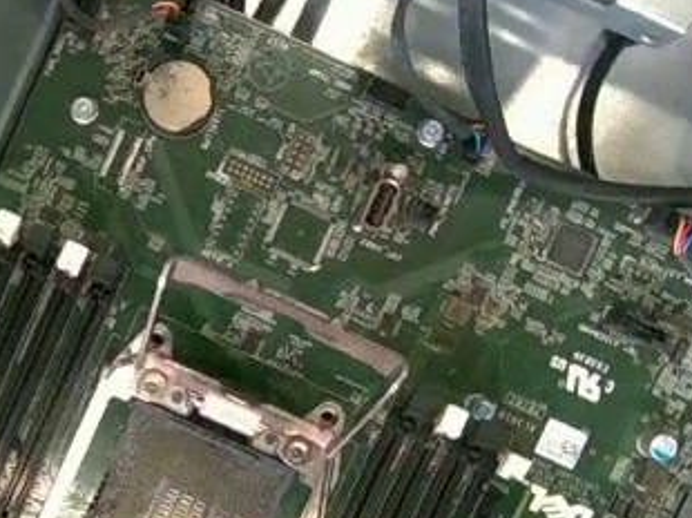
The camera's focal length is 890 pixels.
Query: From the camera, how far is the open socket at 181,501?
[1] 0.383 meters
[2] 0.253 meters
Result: [2] 0.253 meters
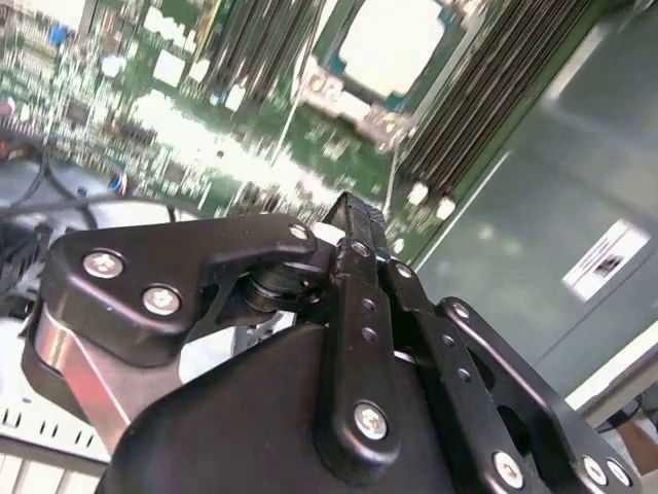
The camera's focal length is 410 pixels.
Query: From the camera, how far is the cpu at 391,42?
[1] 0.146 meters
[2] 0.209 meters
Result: [2] 0.209 meters
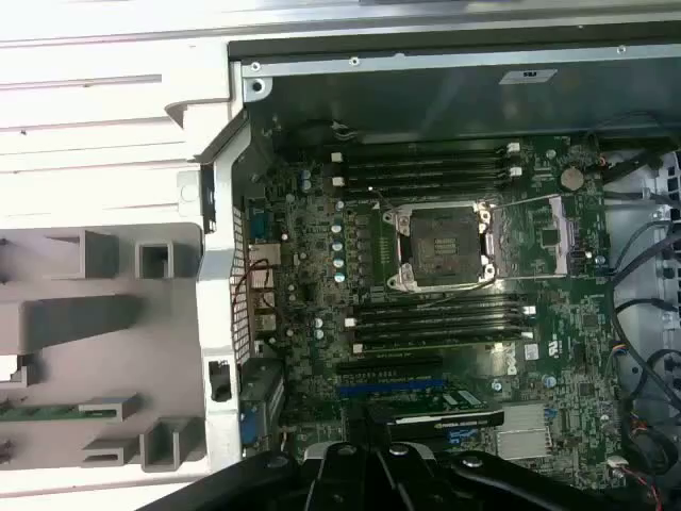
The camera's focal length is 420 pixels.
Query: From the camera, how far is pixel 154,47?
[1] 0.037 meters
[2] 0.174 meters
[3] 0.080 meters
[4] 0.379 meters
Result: [4] 0.379 meters
